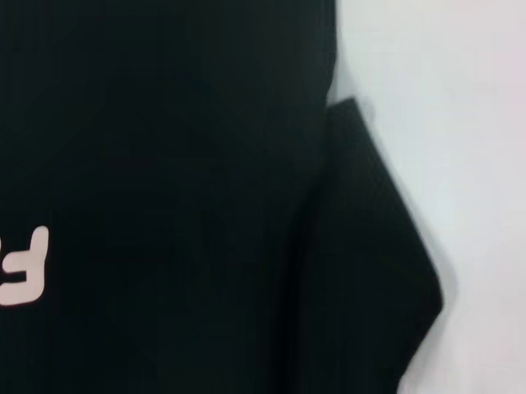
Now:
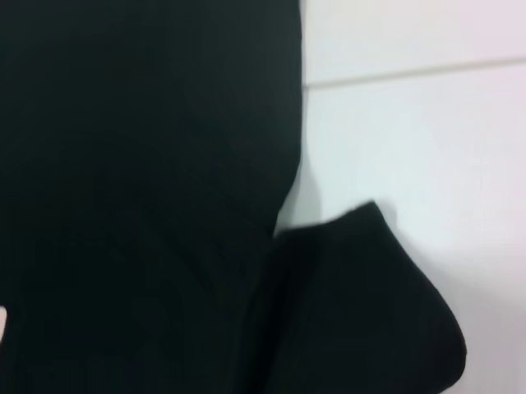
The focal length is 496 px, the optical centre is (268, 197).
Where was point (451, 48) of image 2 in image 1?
out of view
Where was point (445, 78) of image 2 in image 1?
out of view
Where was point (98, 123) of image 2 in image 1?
[118, 41]
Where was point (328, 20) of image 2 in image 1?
out of view
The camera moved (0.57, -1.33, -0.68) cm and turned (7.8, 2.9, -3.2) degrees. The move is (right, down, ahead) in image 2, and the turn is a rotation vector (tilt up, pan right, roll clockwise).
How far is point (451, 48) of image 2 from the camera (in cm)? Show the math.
In image 1: out of view, so can't triangulate
Estimated depth ≈ 31.5 cm
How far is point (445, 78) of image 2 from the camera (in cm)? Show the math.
In image 1: out of view, so can't triangulate
Estimated depth ≈ 30.6 cm
